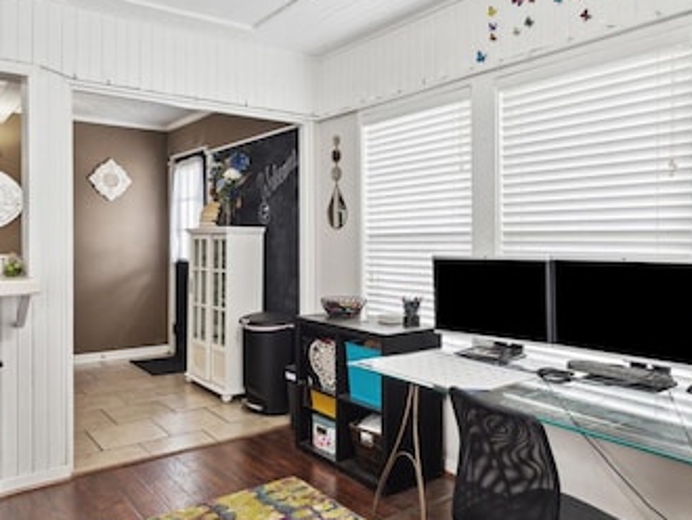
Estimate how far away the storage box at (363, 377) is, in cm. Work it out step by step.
Edge pixels: (362, 344), (366, 407)
True span ≈ 35.9 cm
Span in the image = sqrt((366 - 362)^2 + (407 - 344)^2) = 63 px
Focal length ≈ 580 px
Depth = focal length * true span / span in the image = 580 * 35.9 / 63 = 330.5 cm
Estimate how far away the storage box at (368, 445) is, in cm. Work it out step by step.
Edge pixels: (368, 414), (373, 477)
True span ≈ 35.6 cm
Span in the image = sqrt((373 - 368)^2 + (477 - 414)^2) = 63 px
Depth = focal length * true span / span in the image = 580 * 35.6 / 63 = 327.7 cm
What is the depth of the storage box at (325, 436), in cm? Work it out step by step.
Edge pixels: (324, 417), (324, 457)
True span ≈ 24.4 cm
Span in the image = 457 - 417 = 40 px
Depth = focal length * true span / span in the image = 580 * 24.4 / 40 = 353.8 cm
